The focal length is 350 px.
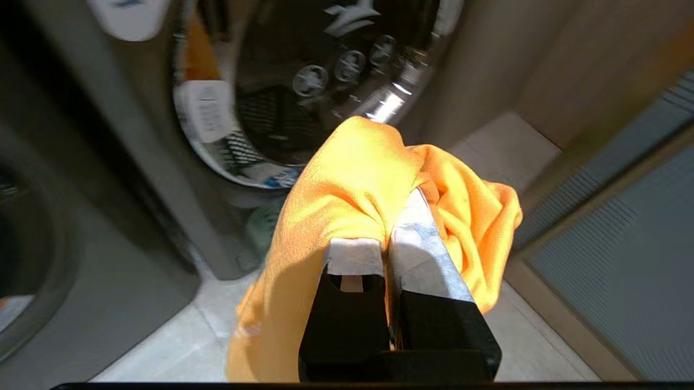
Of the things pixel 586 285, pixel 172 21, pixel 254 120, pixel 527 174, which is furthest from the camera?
pixel 527 174

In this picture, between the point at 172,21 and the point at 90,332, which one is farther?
the point at 90,332

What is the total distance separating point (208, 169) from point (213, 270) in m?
0.388

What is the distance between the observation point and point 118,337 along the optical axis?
0.726m

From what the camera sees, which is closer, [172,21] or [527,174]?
[172,21]

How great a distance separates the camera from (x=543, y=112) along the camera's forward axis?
4.173 ft

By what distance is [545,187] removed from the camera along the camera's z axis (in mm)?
701

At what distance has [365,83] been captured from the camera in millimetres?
633

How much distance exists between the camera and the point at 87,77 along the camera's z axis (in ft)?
1.146

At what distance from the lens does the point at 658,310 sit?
25.26 inches

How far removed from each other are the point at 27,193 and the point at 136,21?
278mm

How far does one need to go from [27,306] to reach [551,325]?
1.110 meters

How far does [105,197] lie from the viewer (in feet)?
1.608

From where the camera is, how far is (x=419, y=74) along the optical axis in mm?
727

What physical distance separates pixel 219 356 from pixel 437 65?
0.832m

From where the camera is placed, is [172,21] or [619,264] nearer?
[172,21]

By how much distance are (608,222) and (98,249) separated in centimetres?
85.1

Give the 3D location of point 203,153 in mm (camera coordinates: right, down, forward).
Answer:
(-202, -57, 495)

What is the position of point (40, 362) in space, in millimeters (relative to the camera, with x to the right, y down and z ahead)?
(-529, 292, 603)

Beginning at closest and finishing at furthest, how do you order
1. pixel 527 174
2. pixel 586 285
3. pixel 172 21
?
pixel 172 21 → pixel 586 285 → pixel 527 174

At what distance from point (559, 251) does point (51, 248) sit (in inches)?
36.20

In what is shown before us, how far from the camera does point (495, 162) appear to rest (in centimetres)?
123.0

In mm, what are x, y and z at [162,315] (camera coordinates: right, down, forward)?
(-421, 277, 795)
